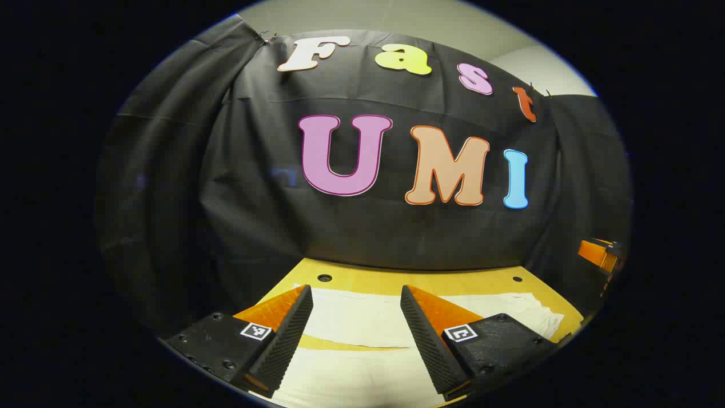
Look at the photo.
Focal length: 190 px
- Estimate the distance between the camera and the spot at (x=336, y=193). No need to be exact. Tell me briefly.
- About 24 inches.
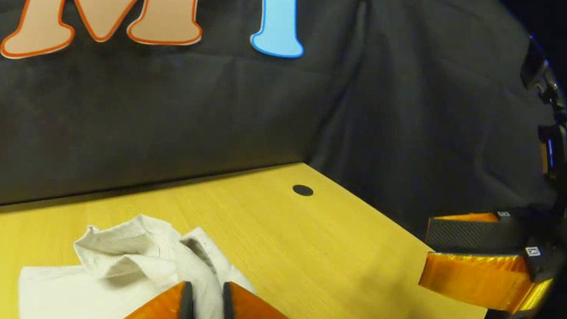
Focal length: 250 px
- Estimate the distance between the camera and the spot at (x=250, y=13). No need to be exact. Tell me briefly.
- About 16 inches.
